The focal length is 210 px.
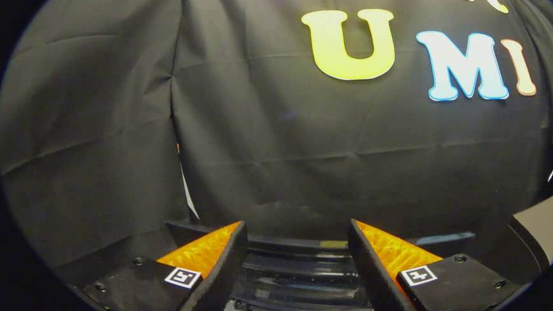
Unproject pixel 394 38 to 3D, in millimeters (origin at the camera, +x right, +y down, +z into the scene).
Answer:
(392, -460, 520)

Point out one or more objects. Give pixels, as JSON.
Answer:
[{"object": "washing machine", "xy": [295, 289]}]

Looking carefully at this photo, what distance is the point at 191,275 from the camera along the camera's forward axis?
7.4cm

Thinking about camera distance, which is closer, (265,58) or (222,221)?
(265,58)

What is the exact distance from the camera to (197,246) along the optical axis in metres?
0.113

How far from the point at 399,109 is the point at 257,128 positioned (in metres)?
0.468

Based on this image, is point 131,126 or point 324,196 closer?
point 131,126

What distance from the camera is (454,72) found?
459mm

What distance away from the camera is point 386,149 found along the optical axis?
1.979 ft

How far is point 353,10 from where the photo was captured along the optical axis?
0.532 meters

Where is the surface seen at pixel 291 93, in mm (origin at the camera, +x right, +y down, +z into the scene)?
(44, -224, 633)

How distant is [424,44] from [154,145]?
983mm

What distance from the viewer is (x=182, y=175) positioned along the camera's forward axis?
0.654 metres

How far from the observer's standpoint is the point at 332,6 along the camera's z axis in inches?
21.52

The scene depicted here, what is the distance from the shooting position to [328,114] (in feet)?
2.056

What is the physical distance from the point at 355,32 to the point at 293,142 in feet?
1.605

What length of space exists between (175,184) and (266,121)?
383 mm

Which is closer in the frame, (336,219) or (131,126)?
(131,126)
